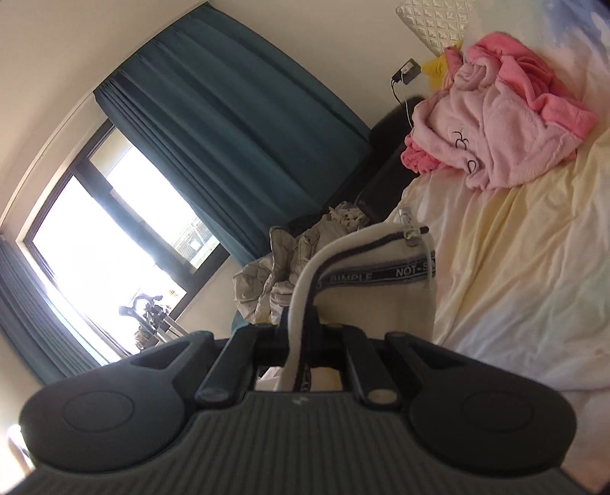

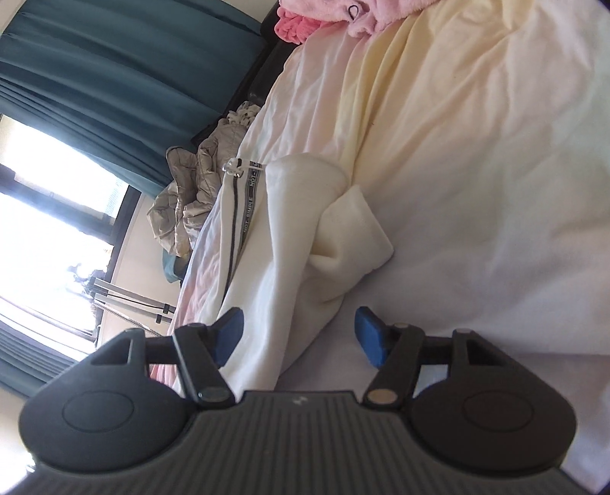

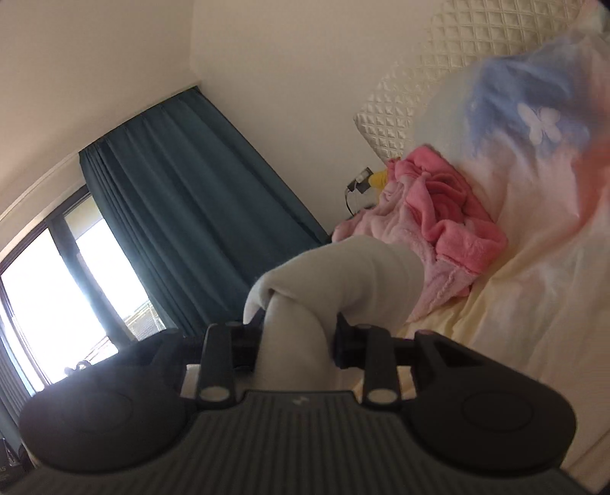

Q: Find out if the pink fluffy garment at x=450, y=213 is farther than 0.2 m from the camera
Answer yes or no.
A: yes
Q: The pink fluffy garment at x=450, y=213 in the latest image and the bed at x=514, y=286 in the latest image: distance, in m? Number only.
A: 0.2
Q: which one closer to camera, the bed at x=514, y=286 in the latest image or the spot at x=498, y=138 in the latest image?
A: bed at x=514, y=286 in the latest image
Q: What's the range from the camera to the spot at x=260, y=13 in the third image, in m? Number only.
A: 1.1
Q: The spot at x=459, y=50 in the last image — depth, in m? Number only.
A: 0.6
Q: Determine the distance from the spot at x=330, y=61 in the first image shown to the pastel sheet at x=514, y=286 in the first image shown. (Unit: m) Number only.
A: 1.7
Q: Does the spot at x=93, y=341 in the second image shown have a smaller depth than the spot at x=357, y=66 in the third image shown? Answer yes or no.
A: no
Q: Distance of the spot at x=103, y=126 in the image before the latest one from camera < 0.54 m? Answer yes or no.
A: no
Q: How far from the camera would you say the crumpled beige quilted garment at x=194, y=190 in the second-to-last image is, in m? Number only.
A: 1.1
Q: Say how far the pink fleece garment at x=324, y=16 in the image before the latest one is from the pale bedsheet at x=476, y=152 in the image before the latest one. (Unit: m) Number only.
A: 0.4
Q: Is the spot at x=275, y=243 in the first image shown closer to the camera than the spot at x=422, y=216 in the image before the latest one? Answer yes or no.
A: no
